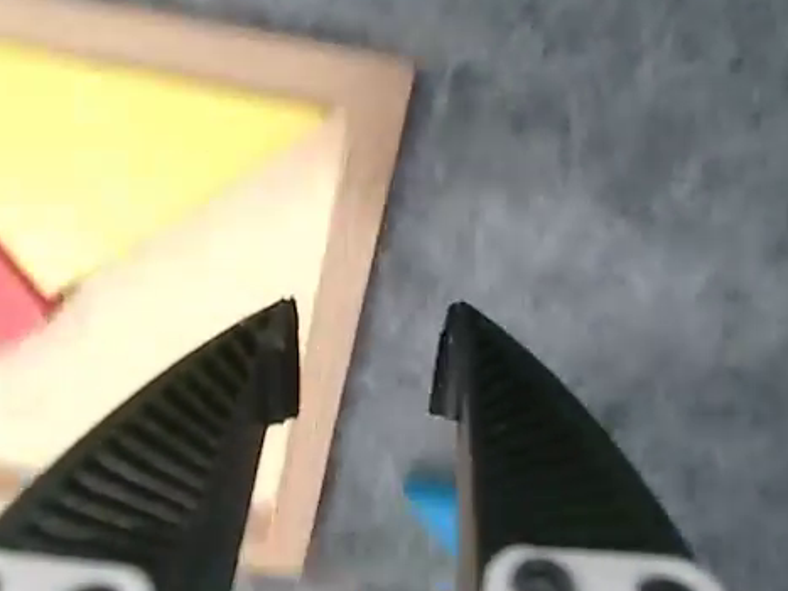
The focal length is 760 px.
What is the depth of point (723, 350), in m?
0.167
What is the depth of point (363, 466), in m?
0.178
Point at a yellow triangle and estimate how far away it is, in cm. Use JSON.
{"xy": [76, 154], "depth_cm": 14.7}
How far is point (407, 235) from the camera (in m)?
0.161
